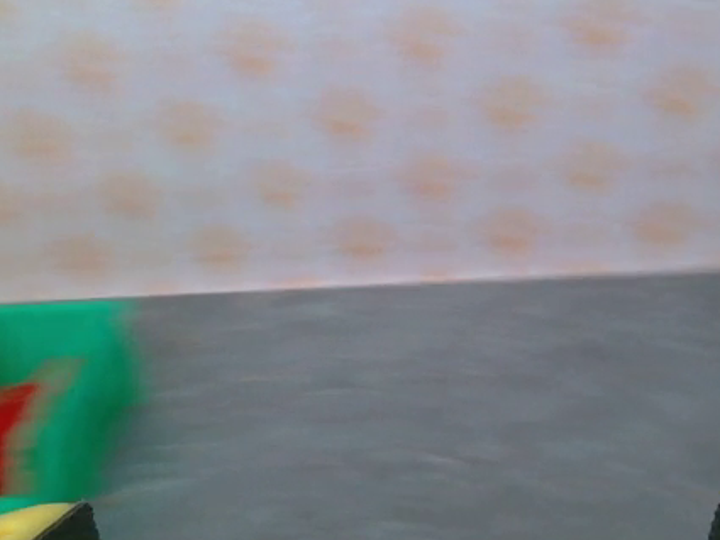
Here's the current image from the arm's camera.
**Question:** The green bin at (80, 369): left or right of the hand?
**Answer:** Left.

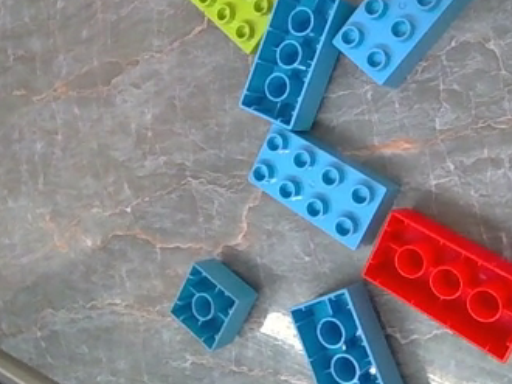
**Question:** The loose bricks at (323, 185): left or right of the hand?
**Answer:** Right.

